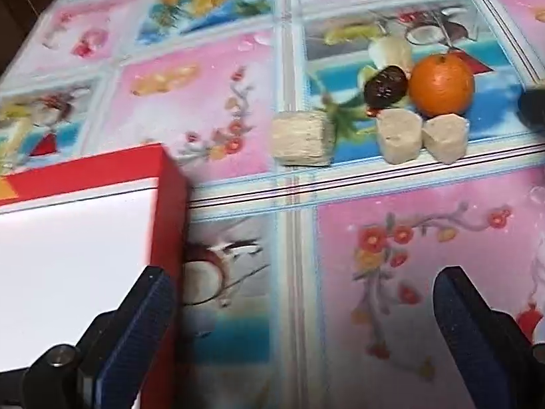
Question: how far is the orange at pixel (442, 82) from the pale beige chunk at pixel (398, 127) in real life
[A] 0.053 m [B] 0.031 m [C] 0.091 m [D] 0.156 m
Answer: [B] 0.031 m

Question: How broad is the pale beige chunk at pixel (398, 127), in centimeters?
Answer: 2.1 cm

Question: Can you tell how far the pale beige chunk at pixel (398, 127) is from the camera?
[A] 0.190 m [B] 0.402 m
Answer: [A] 0.190 m

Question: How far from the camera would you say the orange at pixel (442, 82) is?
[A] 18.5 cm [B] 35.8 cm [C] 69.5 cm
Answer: [A] 18.5 cm

